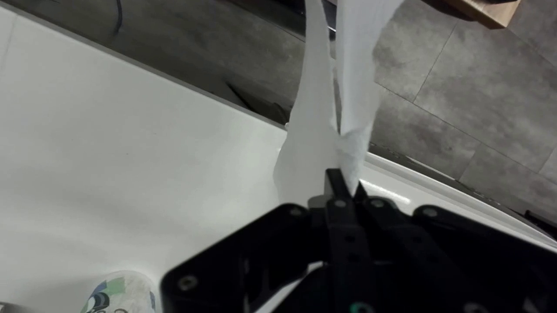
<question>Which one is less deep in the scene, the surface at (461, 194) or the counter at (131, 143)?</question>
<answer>It's the counter at (131, 143).</answer>
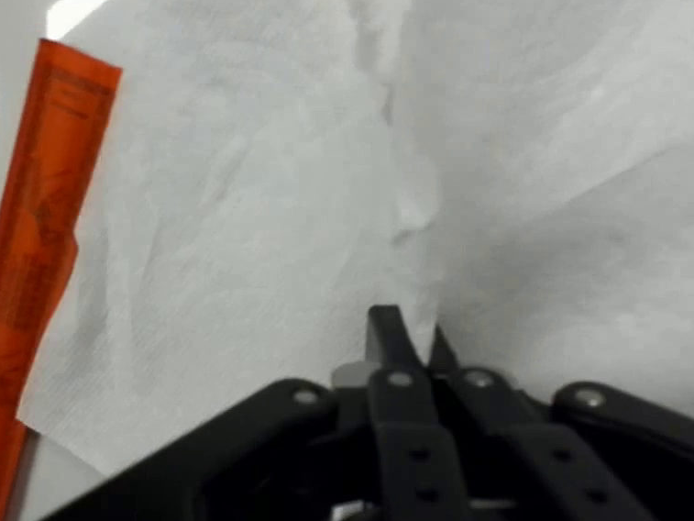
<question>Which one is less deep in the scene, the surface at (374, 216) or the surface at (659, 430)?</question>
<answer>It's the surface at (659, 430).</answer>
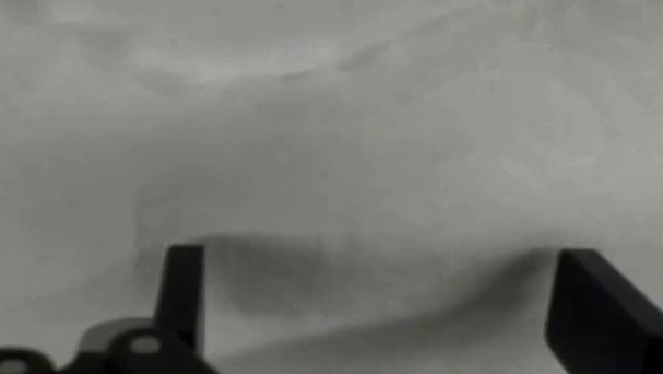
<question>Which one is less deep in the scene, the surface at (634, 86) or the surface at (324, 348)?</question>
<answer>It's the surface at (634, 86).</answer>
